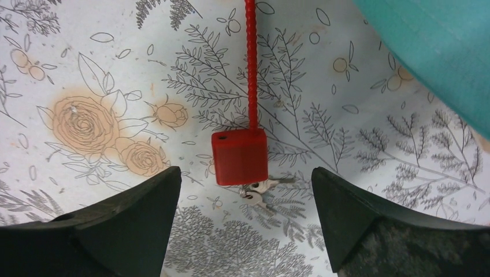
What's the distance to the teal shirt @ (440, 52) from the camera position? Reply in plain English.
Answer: The distance from the camera to the teal shirt @ (440, 52) is 7.9 centimetres.
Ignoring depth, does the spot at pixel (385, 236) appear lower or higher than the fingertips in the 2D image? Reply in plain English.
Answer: The spot at pixel (385, 236) is lower in the 2D image.
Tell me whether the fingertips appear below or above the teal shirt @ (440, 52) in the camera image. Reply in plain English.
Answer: In the camera image, the fingertips are below the teal shirt @ (440, 52).
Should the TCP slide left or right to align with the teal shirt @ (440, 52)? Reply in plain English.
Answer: The teal shirt @ (440, 52) is positioned to the gripper's right.
